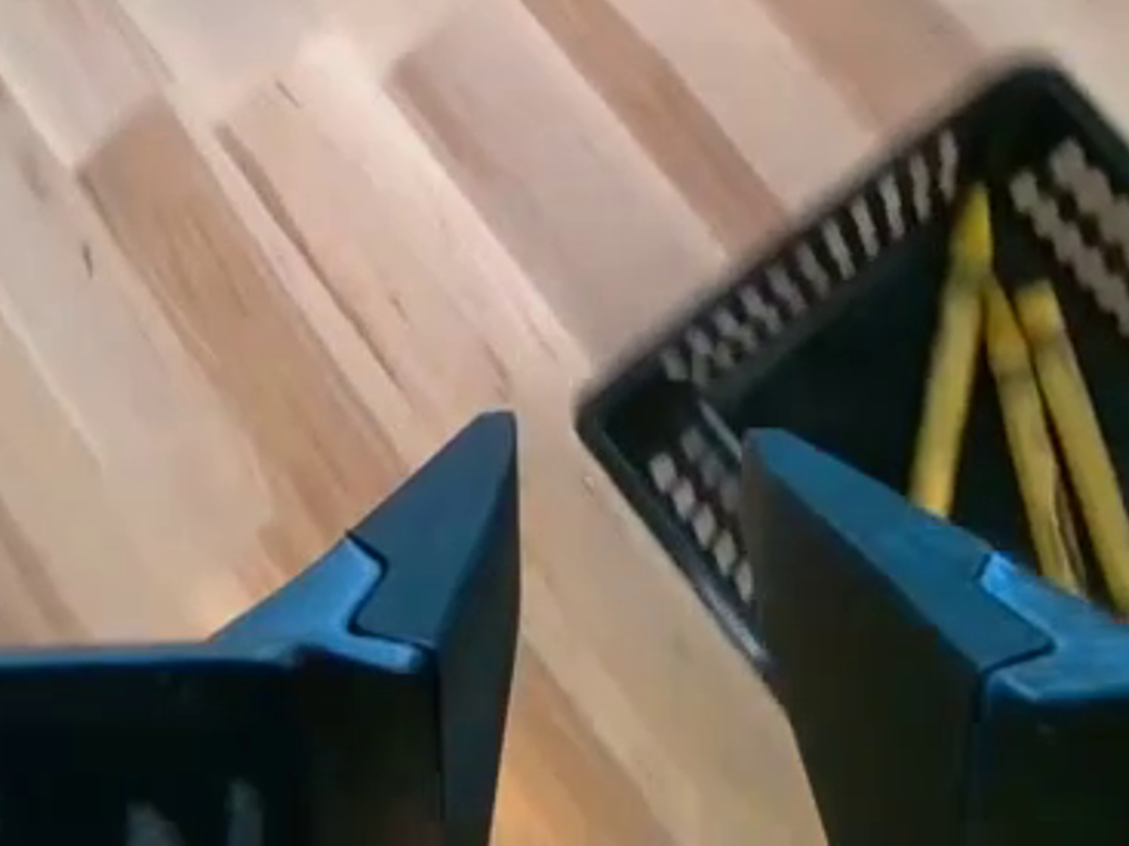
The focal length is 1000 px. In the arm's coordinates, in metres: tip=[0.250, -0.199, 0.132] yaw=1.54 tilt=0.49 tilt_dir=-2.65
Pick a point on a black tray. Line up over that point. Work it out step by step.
Black tray: at (758, 367)
Where the gripper would land: (755, 404)
Error right in the image ≈ 0.001 m
Error up in the image ≈ 0.009 m
Image right, in the arm's axes = (cos(yaw), sin(yaw)) = (cos(1.54), sin(1.54)) = (0.031, 1.000)
Image up, in the arm's axes = (-sin(yaw), cos(yaw)) = (-1.000, 0.031)
Move = error right · image right + error up · image up = 0.001 · (0.031, 1.000) + 0.009 · (-1.000, 0.031) = (-0.009, 0.001) m
Goal = tip + move = (0.250, -0.199) + (-0.009, 0.001) = (0.241, -0.198) m
Distance to move = √((-0.009)² + 0.001²) = 0.009 m
Lined up to begin with (within 0.02 m)? 0.009 < 0.02, so yes
